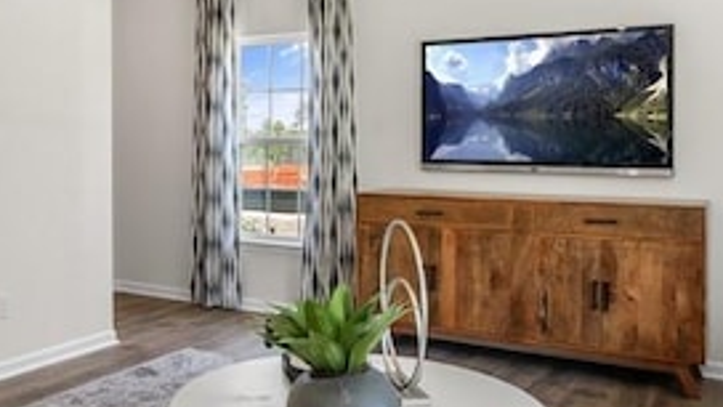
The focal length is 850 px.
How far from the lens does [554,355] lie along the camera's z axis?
475 centimetres

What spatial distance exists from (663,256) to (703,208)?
10.8 inches

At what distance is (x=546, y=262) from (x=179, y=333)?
2.13 metres

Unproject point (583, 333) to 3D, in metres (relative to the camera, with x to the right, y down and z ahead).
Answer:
(1.05, 0.64, 4.38)

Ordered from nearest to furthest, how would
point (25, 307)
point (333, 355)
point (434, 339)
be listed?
point (333, 355), point (25, 307), point (434, 339)

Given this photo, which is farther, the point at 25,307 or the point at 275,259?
the point at 275,259

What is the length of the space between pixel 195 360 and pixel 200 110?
2.06 m

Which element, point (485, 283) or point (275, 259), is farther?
point (275, 259)

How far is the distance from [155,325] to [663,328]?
9.34 ft

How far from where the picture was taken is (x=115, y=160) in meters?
6.34

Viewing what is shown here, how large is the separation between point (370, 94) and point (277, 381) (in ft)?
9.70

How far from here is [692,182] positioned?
181 inches

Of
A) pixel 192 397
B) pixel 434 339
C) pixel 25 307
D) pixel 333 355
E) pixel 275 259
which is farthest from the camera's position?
pixel 275 259

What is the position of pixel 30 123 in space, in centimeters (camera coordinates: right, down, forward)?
(-168, -41, 414)

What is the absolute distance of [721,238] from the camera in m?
4.55

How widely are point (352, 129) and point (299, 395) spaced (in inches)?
133

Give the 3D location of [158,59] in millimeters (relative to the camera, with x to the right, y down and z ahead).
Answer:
(-1493, -1047, 6072)

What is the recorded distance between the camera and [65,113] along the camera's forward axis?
434 centimetres

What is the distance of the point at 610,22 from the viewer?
15.5 ft

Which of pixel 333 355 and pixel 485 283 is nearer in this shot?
pixel 333 355

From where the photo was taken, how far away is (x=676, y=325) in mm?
4191

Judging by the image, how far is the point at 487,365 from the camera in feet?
15.1

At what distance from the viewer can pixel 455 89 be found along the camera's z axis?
5.07 m
